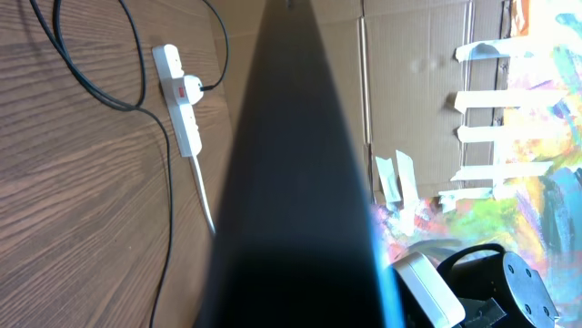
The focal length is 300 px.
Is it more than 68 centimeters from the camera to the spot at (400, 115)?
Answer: Yes.
